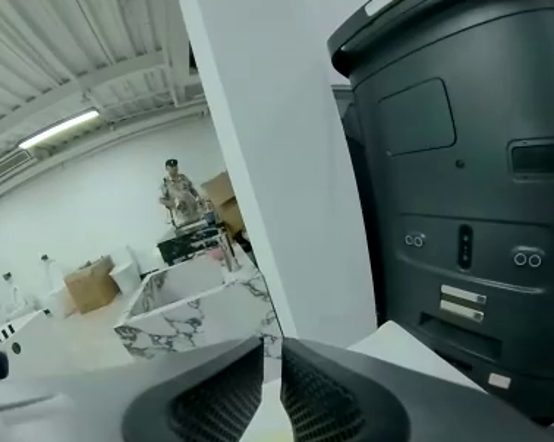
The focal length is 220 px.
Tell me if the point at [414, 82] is farther away than the point at [82, 312].
Answer:
no
Which is more close to camera, the point at [123, 141] or the point at [406, 84]?
Answer:
the point at [406, 84]
The point at [131, 306] is how far from the camera?
Answer:
61 centimeters
depth from camera for the point at [91, 85]
Answer:
190 centimeters
